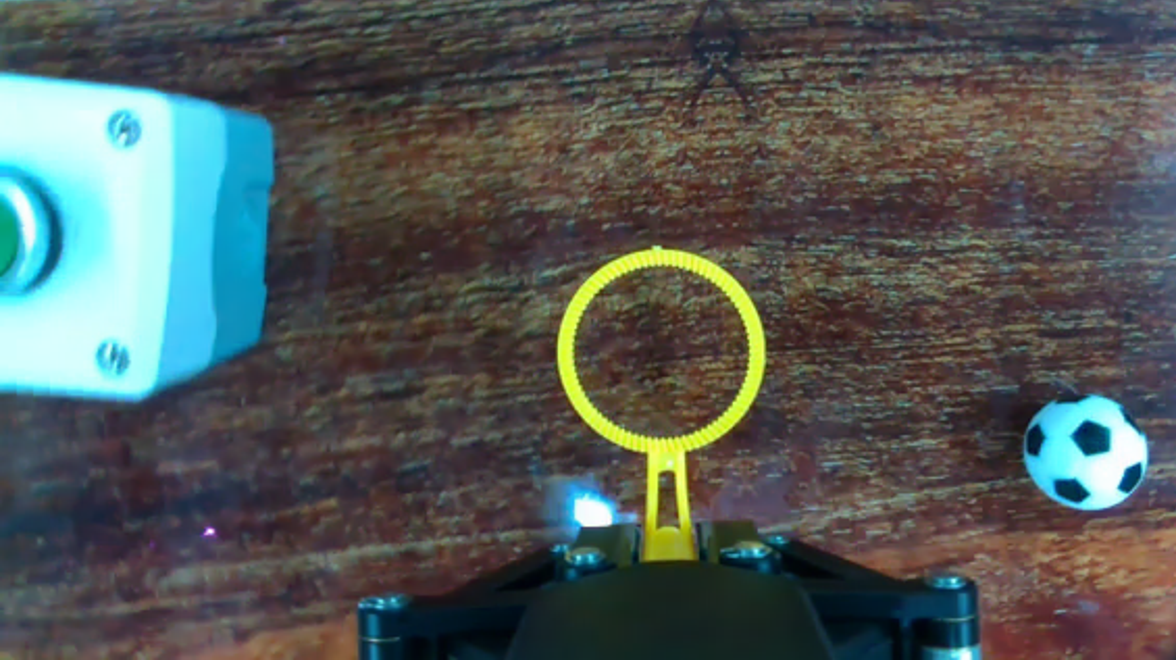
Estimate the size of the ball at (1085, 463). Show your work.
Real size ≈ 3.3 cm
Endpoints: (1085, 398), (1085, 509)
Size in the image = 509 − 398 = 111 px
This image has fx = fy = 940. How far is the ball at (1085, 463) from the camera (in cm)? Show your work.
Distance from the camera = focal length × real size ÷ size in the image = 940 × 3.3 ÷ 111 = 27.9 cm
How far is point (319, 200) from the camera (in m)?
0.288
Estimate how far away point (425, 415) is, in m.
0.297
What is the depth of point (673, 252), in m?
0.296
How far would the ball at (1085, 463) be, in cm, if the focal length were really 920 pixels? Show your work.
Distance from the camera = focal length × real size ÷ size in the image = 920 × 3.3 ÷ 111 = 27.4 cm
